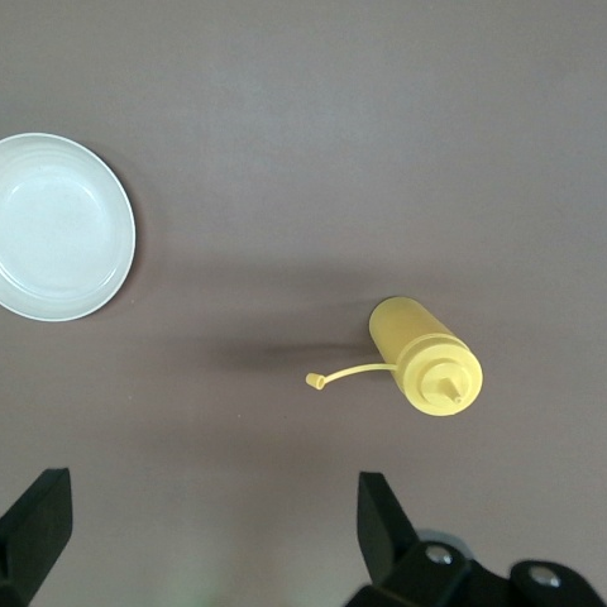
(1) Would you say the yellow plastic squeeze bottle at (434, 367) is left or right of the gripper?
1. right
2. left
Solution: 1
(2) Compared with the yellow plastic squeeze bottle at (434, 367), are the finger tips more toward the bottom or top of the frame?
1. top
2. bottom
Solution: 2
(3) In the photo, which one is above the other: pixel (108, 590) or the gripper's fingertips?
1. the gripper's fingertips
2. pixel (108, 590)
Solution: 1
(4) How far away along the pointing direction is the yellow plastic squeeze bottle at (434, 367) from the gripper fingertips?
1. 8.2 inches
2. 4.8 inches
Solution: 1
